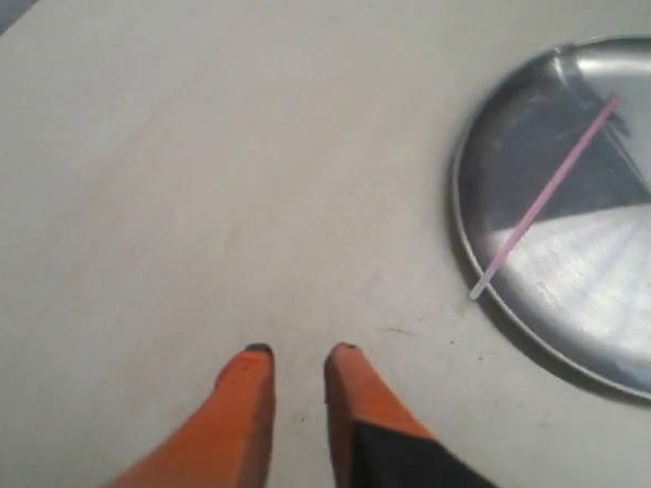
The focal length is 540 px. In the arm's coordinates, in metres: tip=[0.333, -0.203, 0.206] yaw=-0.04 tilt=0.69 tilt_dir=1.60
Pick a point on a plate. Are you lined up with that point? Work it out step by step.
Plate: pixel (571, 284)
Where the gripper would land if it went straight down: (324, 409)
Error right in the picture: about 0.155 m
Error up in the picture: about 0.074 m
Picture right, in the arm's axes = (cos(yaw), sin(yaw)) = (cos(-0.04), sin(-0.04)) = (0.999, -0.040)
Picture up, in the arm's axes = (-sin(yaw), cos(yaw)) = (0.040, 0.999)
Move = error right * picture right + error up * picture up = 0.155 * (0.999, -0.040) + 0.074 * (0.040, 0.999) = (0.158, 0.068) m
Target = tip + move = (0.333, -0.203) + (0.158, 0.068) = (0.491, -0.135) m
Length of the move = sqrt(0.158^2 + 0.068^2) = 0.172 m
Lined up (within 0.02 m)? 0.172 >= 0.02, so no
